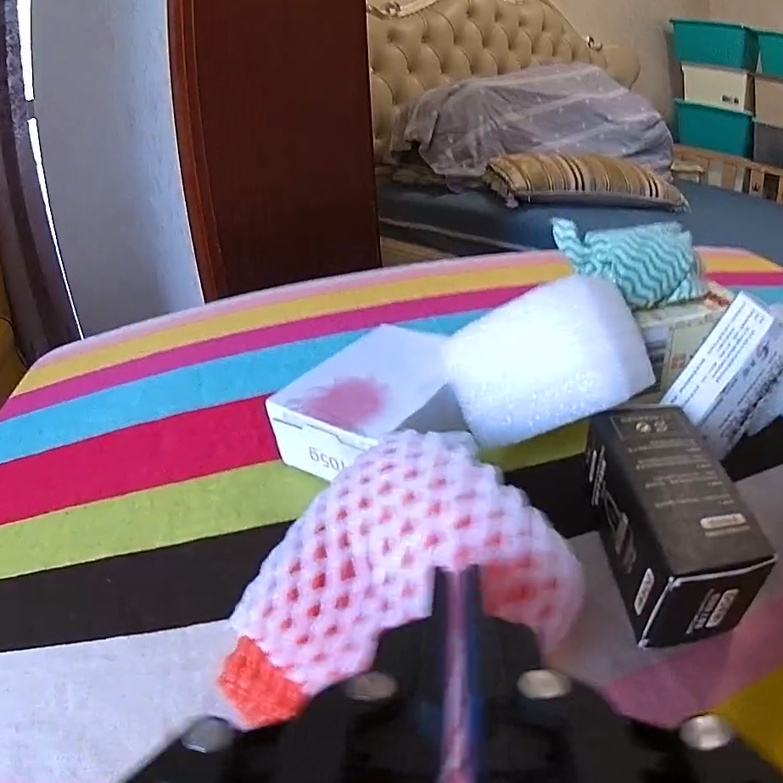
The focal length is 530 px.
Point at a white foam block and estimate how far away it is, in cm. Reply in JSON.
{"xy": [545, 372], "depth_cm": 19.6}
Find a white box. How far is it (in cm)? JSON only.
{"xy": [358, 406], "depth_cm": 21.6}
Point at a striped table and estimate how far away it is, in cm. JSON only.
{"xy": [103, 508], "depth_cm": 21.9}
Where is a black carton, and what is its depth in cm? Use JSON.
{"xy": [680, 525], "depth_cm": 15.0}
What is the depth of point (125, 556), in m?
0.20
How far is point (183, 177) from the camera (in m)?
0.55
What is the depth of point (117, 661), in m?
0.15
